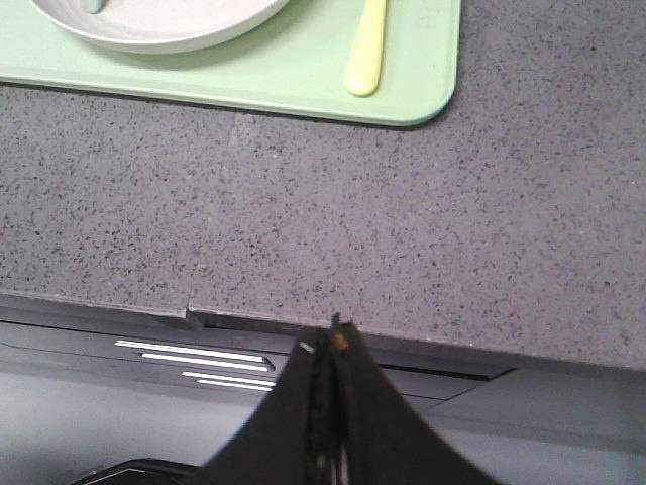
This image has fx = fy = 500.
* **deeper object, the spot at (419, 32) vs the spot at (174, 250):** the spot at (419, 32)
* **the spot at (389, 298) distance to camera:** 27.7 centimetres
* **camera proximity the spot at (370, 109) vs the spot at (182, 421):** the spot at (370, 109)
